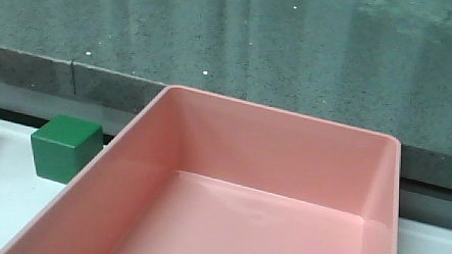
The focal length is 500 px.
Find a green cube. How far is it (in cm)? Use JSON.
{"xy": [64, 145], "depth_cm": 49.3}
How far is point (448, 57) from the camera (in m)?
0.745
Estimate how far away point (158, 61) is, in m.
0.566
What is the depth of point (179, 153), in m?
0.544
